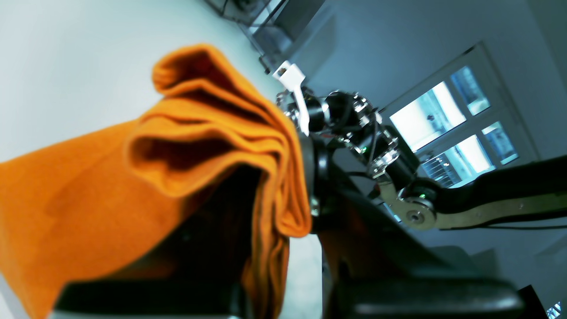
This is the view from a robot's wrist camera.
The range from the camera to the spot at x=425, y=217 is 0.387 metres.
Judging by eye, the spot at x=42, y=59 is 0.188 metres from the camera.
The spot at x=28, y=86 and the spot at x=522, y=206 differ in depth, and the closer of them is the spot at x=28, y=86.
